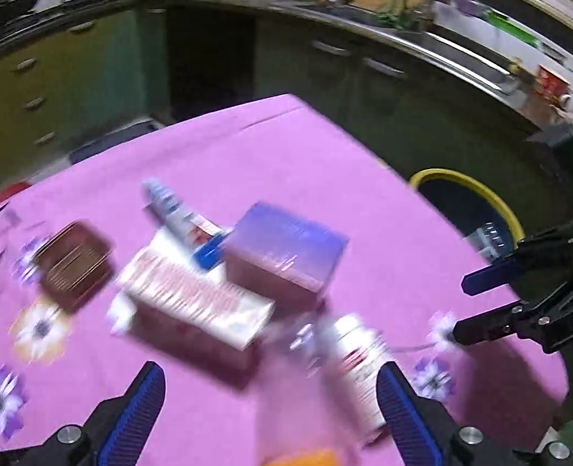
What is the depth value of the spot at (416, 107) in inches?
It's 32.2 in away.

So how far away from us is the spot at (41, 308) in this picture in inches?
That's 10.0 in.

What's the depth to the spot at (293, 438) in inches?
I'd estimate 8.4 in.

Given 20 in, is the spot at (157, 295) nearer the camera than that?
Yes

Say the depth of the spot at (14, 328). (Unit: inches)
Somewhere near 9.2 in.

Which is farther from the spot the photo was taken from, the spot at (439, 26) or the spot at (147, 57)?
The spot at (147, 57) is farther.

